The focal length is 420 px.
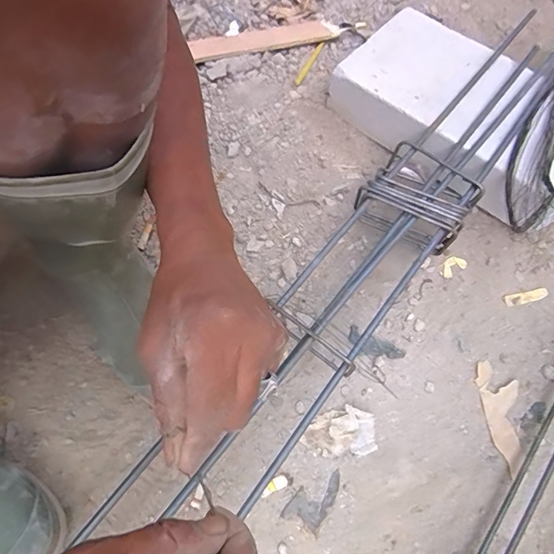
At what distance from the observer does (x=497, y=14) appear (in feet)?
2.438

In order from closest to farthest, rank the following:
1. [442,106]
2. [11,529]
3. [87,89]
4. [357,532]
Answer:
[87,89], [11,529], [357,532], [442,106]

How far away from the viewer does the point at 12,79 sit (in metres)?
0.163

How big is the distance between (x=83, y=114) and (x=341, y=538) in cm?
45.5

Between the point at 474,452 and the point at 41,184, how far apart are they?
1.611ft

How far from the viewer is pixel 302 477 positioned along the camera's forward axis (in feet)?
1.514

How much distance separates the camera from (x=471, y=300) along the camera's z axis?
1.763 ft

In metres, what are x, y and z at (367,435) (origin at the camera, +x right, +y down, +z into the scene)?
(0.103, 0.179, 0.473)

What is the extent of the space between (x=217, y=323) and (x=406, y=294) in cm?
37.9

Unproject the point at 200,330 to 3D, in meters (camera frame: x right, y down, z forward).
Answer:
(-0.039, 0.027, 0.210)

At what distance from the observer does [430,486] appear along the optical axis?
453 millimetres

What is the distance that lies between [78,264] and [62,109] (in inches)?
9.23

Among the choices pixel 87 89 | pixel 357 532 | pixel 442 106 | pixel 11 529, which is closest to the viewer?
pixel 87 89

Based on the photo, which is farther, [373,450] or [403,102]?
[403,102]

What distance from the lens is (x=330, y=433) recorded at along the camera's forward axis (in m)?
0.468

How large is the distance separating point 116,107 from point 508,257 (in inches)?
20.82

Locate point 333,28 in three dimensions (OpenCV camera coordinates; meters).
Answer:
(0.096, -0.423, 0.715)

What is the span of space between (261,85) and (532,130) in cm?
38.8

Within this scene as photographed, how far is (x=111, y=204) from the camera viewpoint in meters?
0.261

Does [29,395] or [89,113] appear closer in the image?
[89,113]

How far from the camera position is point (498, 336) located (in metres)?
0.524

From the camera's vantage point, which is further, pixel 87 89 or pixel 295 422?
pixel 295 422

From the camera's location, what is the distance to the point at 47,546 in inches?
15.40
